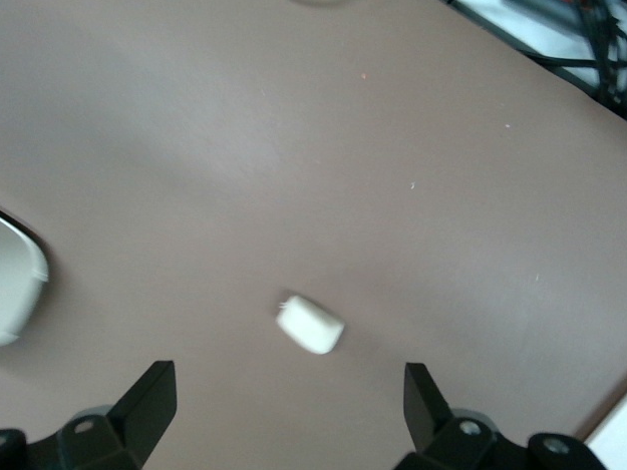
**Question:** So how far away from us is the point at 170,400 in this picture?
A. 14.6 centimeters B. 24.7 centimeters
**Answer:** A.

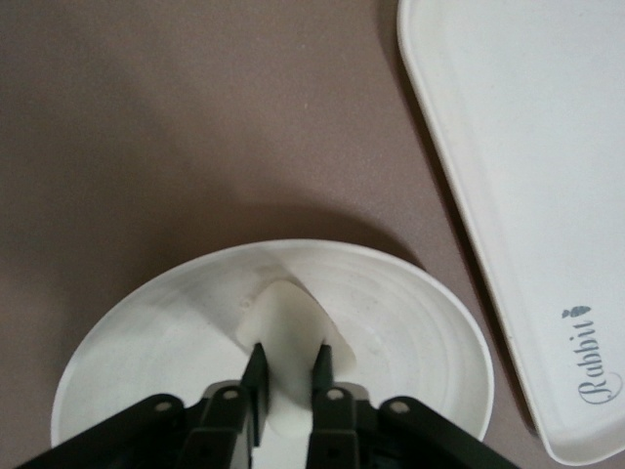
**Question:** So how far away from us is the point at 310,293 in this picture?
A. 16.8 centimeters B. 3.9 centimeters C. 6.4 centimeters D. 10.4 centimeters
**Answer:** A.

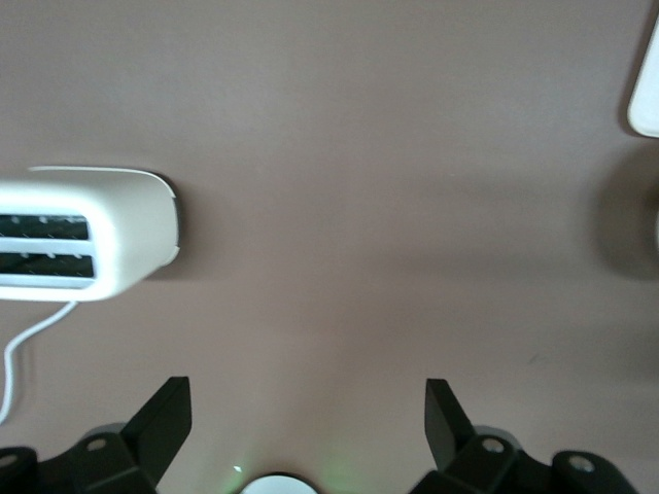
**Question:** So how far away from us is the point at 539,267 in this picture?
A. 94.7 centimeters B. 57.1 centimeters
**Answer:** B.

